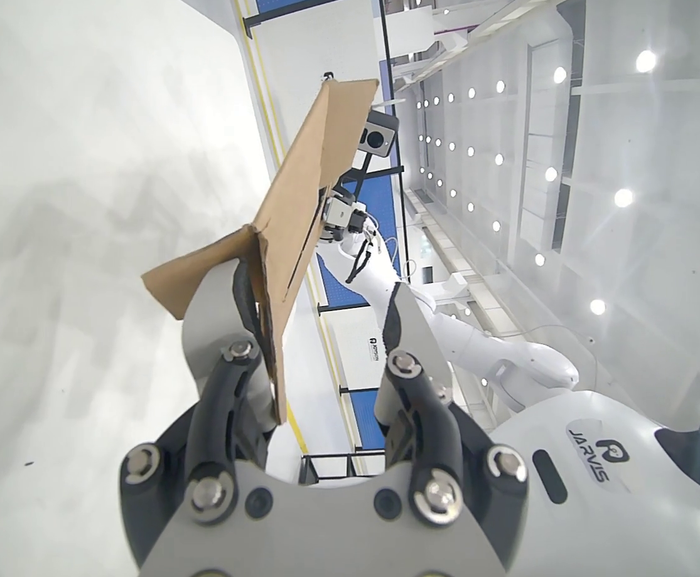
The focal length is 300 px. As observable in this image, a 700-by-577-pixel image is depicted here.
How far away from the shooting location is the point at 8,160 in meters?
0.146

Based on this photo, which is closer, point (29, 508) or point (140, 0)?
point (29, 508)

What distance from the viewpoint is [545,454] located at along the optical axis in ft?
1.305

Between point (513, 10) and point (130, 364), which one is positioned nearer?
point (130, 364)

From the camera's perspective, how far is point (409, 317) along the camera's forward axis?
11.2 cm

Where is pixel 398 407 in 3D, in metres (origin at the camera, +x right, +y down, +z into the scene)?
(0.013, 0.033, 0.084)

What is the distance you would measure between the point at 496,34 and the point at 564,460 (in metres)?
6.530

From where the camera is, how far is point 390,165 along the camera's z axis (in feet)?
9.552

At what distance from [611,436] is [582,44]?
5.112 metres

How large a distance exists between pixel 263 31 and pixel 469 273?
5.425 meters

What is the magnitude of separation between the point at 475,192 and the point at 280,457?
607.1 cm

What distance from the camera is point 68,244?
183 millimetres

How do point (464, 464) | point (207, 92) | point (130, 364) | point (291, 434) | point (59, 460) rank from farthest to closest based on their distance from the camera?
point (291, 434), point (207, 92), point (130, 364), point (59, 460), point (464, 464)

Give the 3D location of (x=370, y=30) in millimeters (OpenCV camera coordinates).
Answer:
(173, -2146, 2441)

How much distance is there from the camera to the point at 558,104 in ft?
13.316

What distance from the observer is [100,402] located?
19.4cm

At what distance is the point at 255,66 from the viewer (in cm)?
257.6
